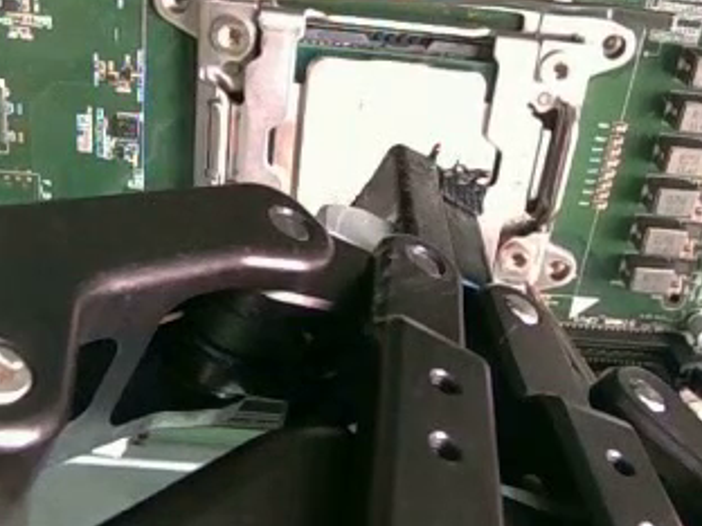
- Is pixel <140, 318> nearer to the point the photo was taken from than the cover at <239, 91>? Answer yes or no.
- yes
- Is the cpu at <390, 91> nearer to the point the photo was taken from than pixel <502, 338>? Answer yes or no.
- no
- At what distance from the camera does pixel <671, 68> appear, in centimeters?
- 19.6cm
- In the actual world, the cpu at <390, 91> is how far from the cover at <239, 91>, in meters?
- 0.033m
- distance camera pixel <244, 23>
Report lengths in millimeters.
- 182mm
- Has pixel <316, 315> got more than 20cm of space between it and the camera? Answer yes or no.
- no
